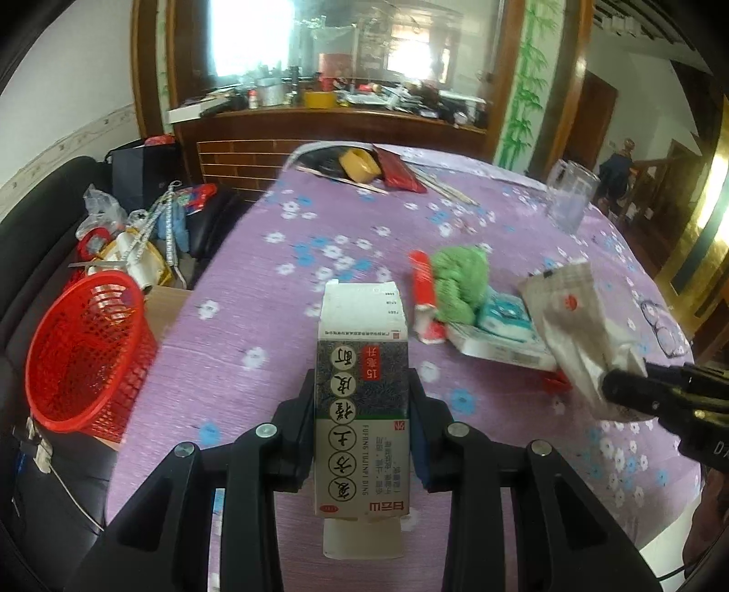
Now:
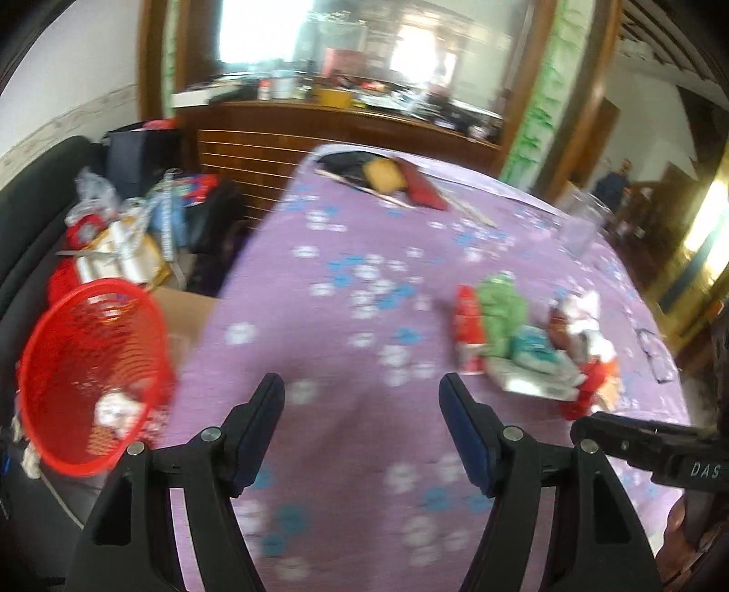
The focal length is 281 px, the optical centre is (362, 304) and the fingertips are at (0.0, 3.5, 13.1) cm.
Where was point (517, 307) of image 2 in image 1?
[475, 269]
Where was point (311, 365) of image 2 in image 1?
[266, 334]
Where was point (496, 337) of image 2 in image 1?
[454, 301]
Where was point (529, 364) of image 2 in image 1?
[497, 330]
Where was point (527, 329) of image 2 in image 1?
[498, 296]
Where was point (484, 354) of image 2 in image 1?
[444, 321]
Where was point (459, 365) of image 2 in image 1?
[416, 333]
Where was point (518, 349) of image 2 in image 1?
[484, 315]
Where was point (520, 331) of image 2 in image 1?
[488, 297]
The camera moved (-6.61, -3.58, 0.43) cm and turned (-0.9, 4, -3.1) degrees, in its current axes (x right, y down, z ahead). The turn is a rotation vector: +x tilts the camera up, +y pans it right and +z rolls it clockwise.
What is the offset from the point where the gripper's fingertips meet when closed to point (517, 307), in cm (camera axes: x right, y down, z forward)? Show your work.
Match in image 1: (475, 269)
Lens distortion: too large to triangulate
Estimated depth ≈ 25.2 cm
Right of the camera ≈ 15.7 cm
Down from the camera ≈ 0.3 cm
Offset = (right, down, depth) - fingertips = (15.7, 0.3, 25.2) - (0.0, 3.5, 13.1) = (15.7, -3.2, 12.1) cm
Between the fingers? no
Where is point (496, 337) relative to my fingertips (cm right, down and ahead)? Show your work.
Match in image 1: (454, 301)
Lens distortion: too large to triangulate
Estimated depth ≈ 25.3 cm
Right of the camera ≈ 13.3 cm
Down from the camera ≈ 3.3 cm
Offset = (right, down, depth) - fingertips = (13.3, 3.3, 25.3) - (0.0, 3.5, 13.1) = (13.3, -0.2, 12.2) cm
Between the fingers? no
